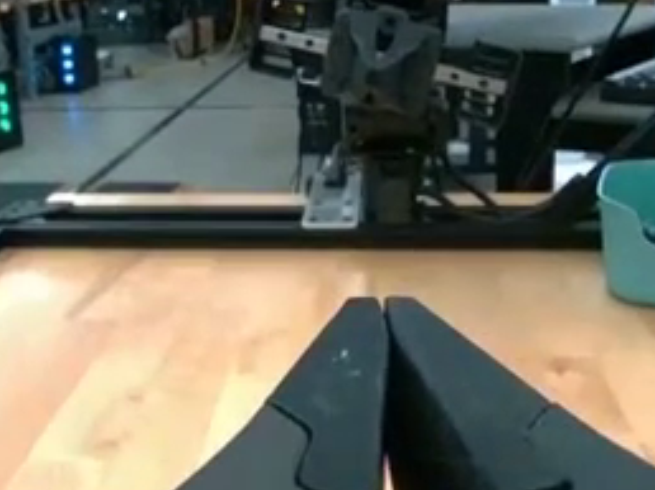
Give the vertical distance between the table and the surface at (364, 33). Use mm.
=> 201 mm
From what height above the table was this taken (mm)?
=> 259 mm
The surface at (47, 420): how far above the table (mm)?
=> 0 mm
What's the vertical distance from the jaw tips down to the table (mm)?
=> 207 mm
